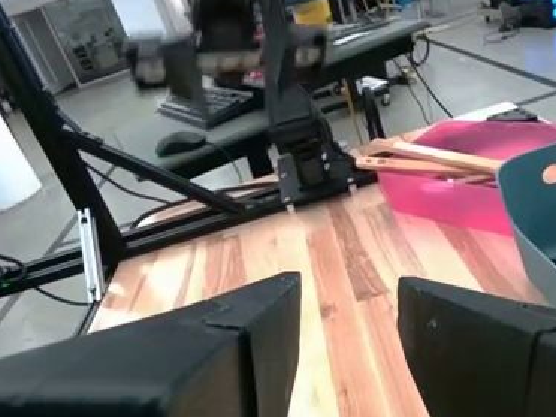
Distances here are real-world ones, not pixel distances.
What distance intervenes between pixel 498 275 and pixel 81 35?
538.4 centimetres

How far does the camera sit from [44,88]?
2.416ft

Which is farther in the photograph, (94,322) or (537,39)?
(537,39)

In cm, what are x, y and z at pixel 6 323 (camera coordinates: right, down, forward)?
(-144.6, 61.6, 266.8)

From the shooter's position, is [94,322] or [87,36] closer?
[94,322]

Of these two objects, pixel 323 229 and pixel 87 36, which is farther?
pixel 87 36

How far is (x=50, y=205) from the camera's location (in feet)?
13.528

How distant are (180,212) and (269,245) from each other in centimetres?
26.5

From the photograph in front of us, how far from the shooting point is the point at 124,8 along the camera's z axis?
501.0 cm

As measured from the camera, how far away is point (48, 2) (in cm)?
494.0

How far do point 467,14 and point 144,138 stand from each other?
5.122 metres

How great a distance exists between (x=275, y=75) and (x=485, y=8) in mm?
5626

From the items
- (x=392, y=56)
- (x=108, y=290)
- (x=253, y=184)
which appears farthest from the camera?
(x=392, y=56)

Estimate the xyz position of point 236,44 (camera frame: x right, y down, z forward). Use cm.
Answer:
(-3.7, -15.2, 45.0)

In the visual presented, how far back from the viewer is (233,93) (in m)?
1.258

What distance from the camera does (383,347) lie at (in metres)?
0.470

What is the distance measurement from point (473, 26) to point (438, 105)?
93.36 inches

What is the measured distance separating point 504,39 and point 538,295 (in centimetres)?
483.9

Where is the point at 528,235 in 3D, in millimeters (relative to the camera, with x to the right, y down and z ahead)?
(266, 29, 495)

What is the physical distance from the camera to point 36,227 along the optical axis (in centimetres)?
373.9

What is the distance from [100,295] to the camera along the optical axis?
751mm

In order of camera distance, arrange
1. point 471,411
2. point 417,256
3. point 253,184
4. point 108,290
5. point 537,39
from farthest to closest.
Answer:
point 537,39 > point 253,184 > point 108,290 > point 417,256 > point 471,411

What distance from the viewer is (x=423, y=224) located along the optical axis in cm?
64.2
